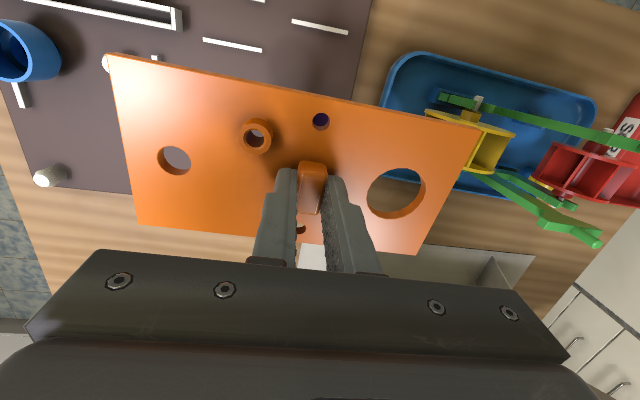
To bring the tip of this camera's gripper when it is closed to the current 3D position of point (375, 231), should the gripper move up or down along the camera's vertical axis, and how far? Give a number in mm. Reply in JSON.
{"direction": "down", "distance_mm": 29}

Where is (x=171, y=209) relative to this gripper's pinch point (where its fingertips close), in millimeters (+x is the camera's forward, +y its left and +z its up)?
(8, 84, -13)

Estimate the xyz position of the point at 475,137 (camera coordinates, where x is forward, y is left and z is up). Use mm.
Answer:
(148, -88, 35)

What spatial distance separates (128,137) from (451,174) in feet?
0.595

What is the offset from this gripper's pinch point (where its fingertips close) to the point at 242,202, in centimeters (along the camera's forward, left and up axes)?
(0.8, 4.1, -0.9)

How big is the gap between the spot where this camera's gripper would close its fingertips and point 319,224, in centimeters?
3.2

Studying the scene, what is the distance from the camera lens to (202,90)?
126 mm

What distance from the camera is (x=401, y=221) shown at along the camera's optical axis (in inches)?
6.96

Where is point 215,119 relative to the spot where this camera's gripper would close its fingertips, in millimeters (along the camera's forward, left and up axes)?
(-19, 47, 33)

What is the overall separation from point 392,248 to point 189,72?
162 mm

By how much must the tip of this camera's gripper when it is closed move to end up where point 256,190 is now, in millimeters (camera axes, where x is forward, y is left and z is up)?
(4, 32, -2)

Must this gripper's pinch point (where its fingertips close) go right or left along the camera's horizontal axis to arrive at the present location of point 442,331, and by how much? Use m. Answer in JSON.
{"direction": "right", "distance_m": 0.034}

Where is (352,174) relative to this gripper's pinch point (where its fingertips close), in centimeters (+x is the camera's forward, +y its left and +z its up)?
(0.3, -2.6, 0.7)

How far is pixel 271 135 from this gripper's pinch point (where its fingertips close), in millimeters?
36

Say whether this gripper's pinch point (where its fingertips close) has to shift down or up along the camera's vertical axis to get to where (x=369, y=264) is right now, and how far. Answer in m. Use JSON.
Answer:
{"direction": "down", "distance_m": 0.030}

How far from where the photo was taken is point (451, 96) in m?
0.282

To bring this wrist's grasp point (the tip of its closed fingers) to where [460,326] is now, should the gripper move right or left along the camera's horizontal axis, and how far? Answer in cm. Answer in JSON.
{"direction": "right", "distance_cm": 3.9}

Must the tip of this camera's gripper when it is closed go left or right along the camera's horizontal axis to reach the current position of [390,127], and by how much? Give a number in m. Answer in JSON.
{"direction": "right", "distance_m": 0.045}

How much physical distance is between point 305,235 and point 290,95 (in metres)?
0.090

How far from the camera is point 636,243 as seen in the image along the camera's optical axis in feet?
3.269
